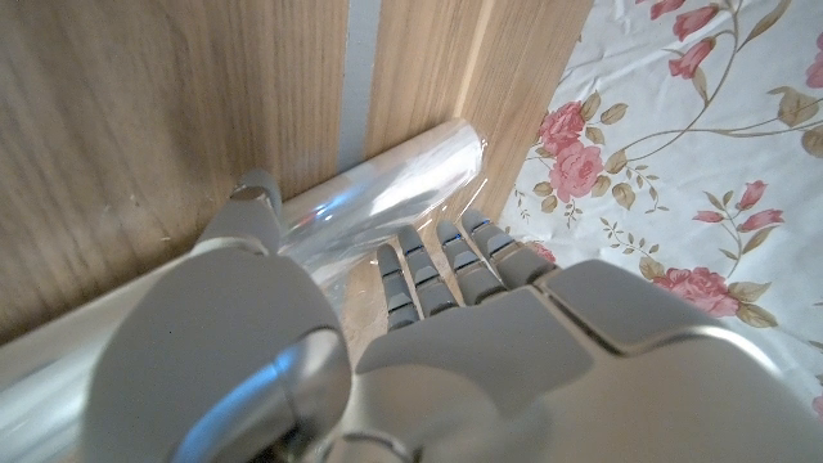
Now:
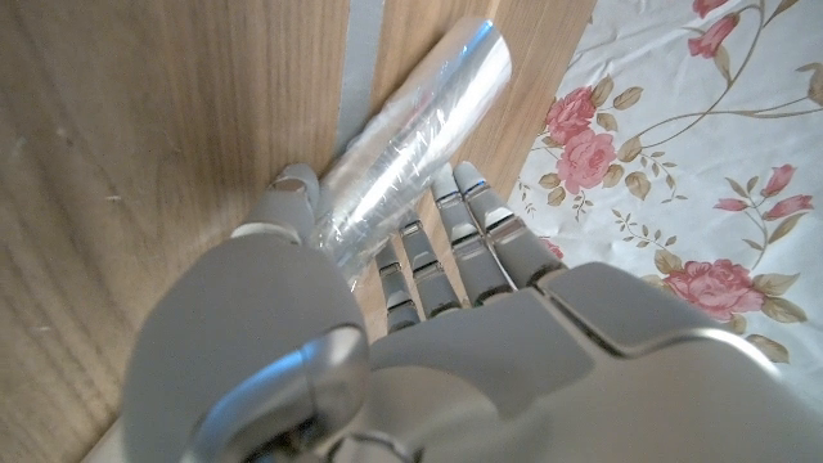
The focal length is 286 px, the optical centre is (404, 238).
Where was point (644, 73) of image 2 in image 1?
[629, 91]
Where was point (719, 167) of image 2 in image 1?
[697, 181]
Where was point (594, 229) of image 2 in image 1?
[584, 236]
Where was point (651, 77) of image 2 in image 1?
[635, 95]
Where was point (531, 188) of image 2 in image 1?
[526, 195]
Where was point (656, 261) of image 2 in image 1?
[641, 267]
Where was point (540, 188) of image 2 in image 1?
[534, 195]
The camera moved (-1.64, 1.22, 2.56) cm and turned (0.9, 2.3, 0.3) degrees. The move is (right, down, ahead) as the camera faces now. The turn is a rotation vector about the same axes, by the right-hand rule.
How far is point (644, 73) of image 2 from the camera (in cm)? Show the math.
In image 1: (629, 91)
Lens distortion: small, but non-square pixels can throw off triangulation
Depth ≈ 28.1 cm
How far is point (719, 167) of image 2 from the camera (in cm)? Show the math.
In image 1: (697, 181)
Lens distortion: small
Corrected for the turn = (697, 181) rotated by (-0.9, -2.3, -0.3) degrees = (673, 186)
Shift in x = 673 - 719 = -46 px
Pixels from centre = 673 - 404 = 269 px
Depth = (focal length × move right - pixels from centre × move ahead) / shift = (286 × (-1.64) - 269 × 2.56) / (-46) = (-469.04 - 688.64) / (-46) = -1157.68 / (-46) = 25.2 cm
